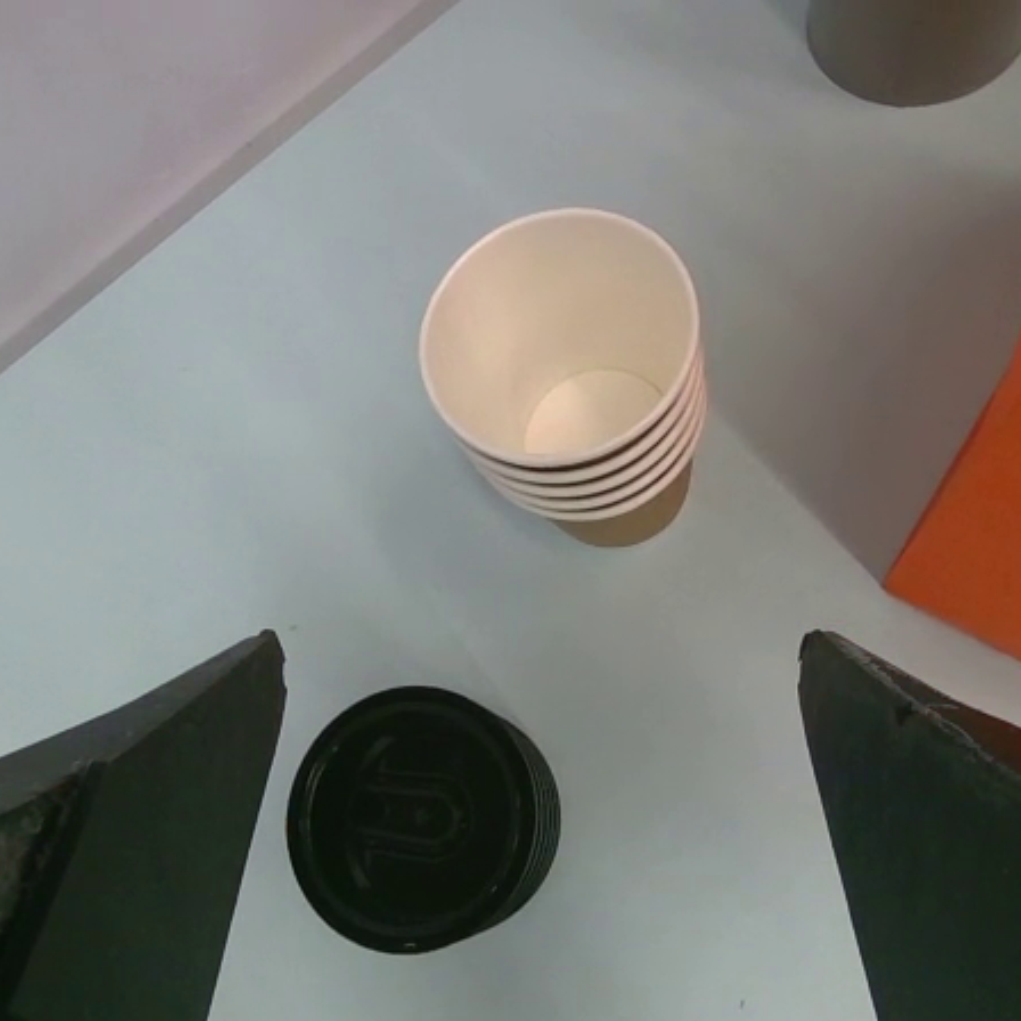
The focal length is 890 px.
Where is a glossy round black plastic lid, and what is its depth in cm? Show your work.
Pixel: (427, 803)
Opposite edges: (362, 703), (476, 932)
Span in pixels = √((476 − 362)² + (932 − 703)²) = 256 px
True span ≈ 8.8 cm
Distance from the camera = focal length × true span ÷ span in pixels = 890 × 8.8 ÷ 256 = 30.6 cm
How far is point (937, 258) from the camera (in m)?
0.401
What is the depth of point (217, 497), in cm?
44.9
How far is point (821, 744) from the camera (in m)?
0.138
